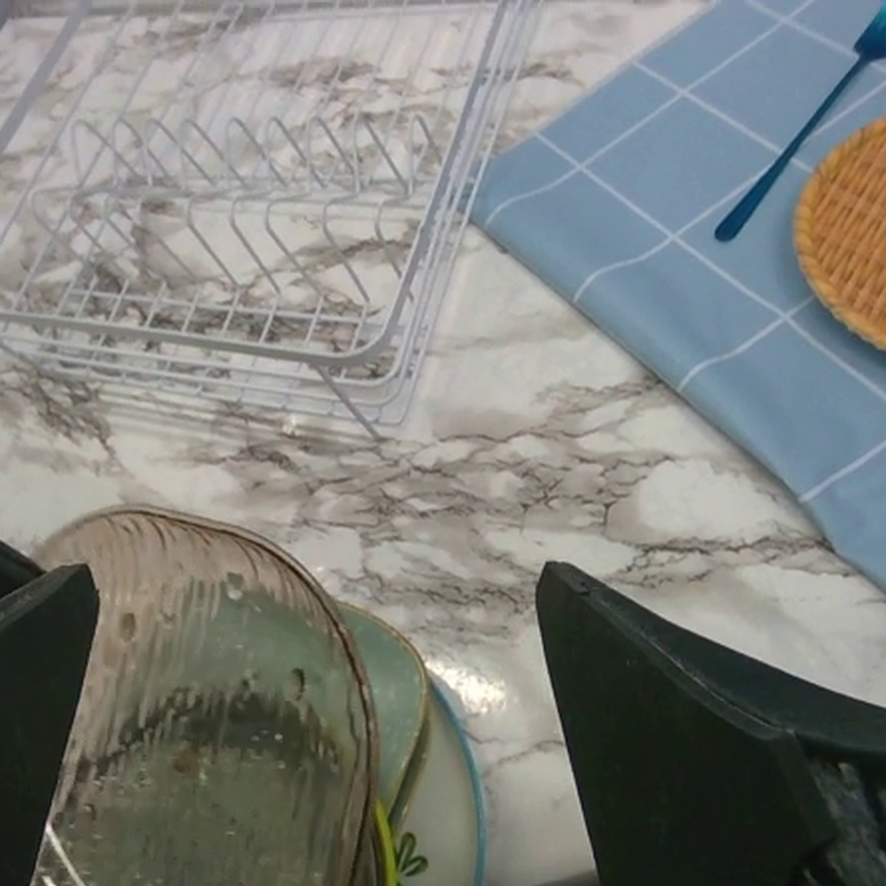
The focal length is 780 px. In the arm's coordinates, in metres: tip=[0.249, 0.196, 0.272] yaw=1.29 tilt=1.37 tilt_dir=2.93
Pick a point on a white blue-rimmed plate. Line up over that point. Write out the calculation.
White blue-rimmed plate: pixel (443, 827)
Going straight down, the gripper lands at: (487, 766)
Offset right in the image ≈ -0.020 m
Offset up in the image ≈ -0.027 m
Image right, in the arm's axes = (cos(yaw), sin(yaw)) = (cos(1.29), sin(1.29)) = (0.277, 0.961)
Image up, in the arm's axes = (-sin(yaw), cos(yaw)) = (-0.961, 0.277)
Move = offset right × image right + offset up × image up = -0.020 × (0.277, 0.961) + (-0.027) × (-0.961, 0.277) = (0.020, -0.027) m
Target = tip + move = (0.249, 0.196) + (0.020, -0.027) = (0.269, 0.169) m
Length of the move = √(0.020² + (-0.027)²) = 0.034 m
Lined up before moving (within 0.02 m)? 0.034 ≥ 0.02, so no
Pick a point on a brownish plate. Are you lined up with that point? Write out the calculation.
Brownish plate: pixel (885, 223)
Going straight down, the gripper lands at: (487, 766)
Offset right in the image ≈ 0.235 m
Offset up in the image ≈ 0.256 m
Image right, in the arm's axes = (cos(yaw), sin(yaw)) = (cos(1.29), sin(1.29)) = (0.277, 0.961)
Image up, in the arm's axes = (-sin(yaw), cos(yaw)) = (-0.961, 0.277)
Move = offset right × image right + offset up × image up = 0.235 × (0.277, 0.961) + 0.256 × (-0.961, 0.277) = (-0.181, 0.297) m
Target = tip + move = (0.249, 0.196) + (-0.181, 0.297) = (0.068, 0.493) m
Length of the move = √((-0.181)² + 0.297²) = 0.348 m
Lined up (within 0.02 m)? 0.348 ≥ 0.02, so no
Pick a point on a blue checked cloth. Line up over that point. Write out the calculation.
Blue checked cloth: pixel (610, 200)
Going straight down, the gripper lands at: (487, 766)
Offset right in the image ≈ 0.107 m
Offset up in the image ≈ 0.323 m
Image right, in the arm's axes = (cos(yaw), sin(yaw)) = (cos(1.29), sin(1.29)) = (0.277, 0.961)
Image up, in the arm's axes = (-sin(yaw), cos(yaw)) = (-0.961, 0.277)
Move = offset right × image right + offset up × image up = 0.107 × (0.277, 0.961) + 0.323 × (-0.961, 0.277) = (-0.281, 0.192) m
Target = tip + move = (0.249, 0.196) + (-0.281, 0.192) = (-0.032, 0.388) m
Length of the move = √((-0.281)² + 0.192²) = 0.340 m
Lined up before moving (within 0.02 m)? 0.340 ≥ 0.02, so no
